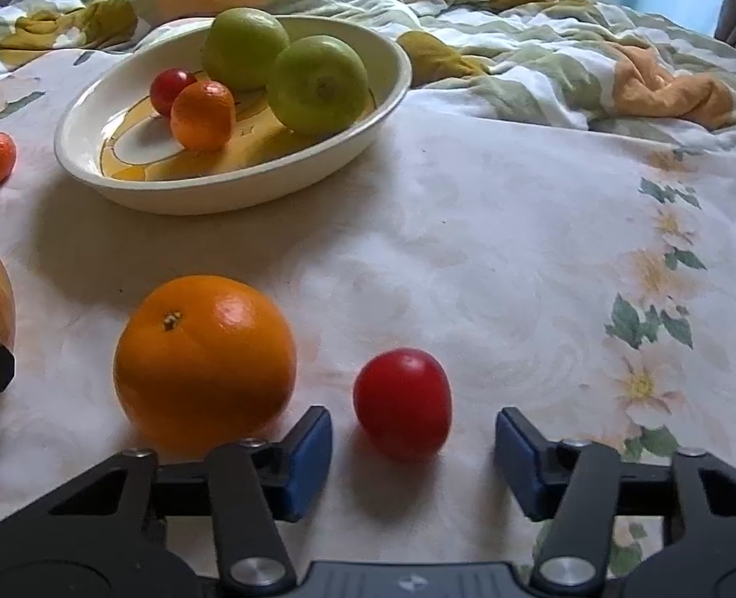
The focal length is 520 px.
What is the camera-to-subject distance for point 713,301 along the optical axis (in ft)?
0.621

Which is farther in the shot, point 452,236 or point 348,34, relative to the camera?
point 348,34

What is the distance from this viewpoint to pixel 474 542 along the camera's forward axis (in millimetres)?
139

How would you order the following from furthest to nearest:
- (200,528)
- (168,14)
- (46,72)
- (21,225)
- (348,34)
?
(168,14)
(46,72)
(348,34)
(21,225)
(200,528)

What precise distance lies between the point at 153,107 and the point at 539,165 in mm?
222

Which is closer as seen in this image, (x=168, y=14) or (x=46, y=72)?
(x=46, y=72)

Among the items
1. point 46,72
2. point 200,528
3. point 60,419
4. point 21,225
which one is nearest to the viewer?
point 200,528

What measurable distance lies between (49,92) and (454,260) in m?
0.369

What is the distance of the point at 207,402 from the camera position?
0.135 meters

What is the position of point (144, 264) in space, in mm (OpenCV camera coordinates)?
(-99, -15, 218)

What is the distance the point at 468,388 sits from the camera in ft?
0.570

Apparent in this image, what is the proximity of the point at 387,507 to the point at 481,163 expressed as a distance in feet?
0.579

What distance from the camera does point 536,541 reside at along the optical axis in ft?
0.451

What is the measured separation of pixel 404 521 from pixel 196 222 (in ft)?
0.528

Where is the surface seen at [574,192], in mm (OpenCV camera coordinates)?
(99, -52, 238)

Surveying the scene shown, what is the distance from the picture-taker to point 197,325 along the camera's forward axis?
14.0 cm

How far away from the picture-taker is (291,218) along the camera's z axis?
23.2 cm

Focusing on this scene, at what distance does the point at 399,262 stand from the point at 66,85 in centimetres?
34.4

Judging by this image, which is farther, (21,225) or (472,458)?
(21,225)

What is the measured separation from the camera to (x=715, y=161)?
24.8 cm

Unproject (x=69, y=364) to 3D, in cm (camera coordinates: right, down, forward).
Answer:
(-11.9, 2.6, 18.4)

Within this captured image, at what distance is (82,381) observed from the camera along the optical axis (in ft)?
0.589

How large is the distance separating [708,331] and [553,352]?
0.070m
